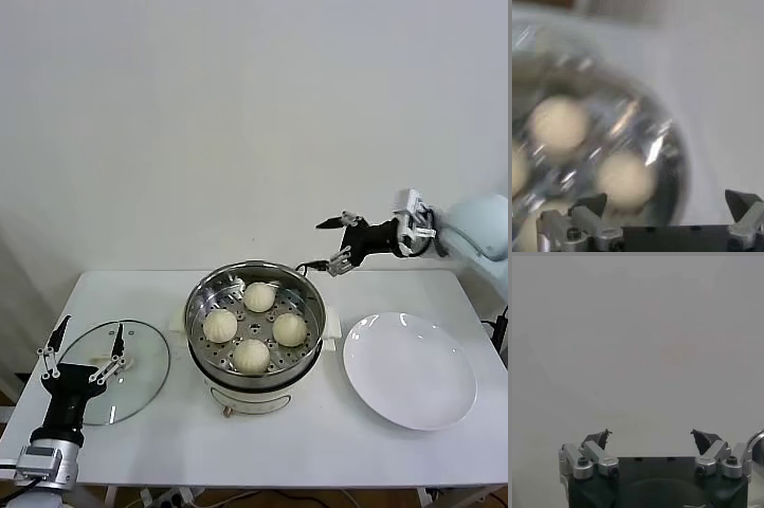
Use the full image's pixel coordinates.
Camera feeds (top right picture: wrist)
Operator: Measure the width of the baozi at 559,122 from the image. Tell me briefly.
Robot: roughly 69 millimeters
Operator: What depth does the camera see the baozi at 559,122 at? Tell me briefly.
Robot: It's 399 millimeters away.
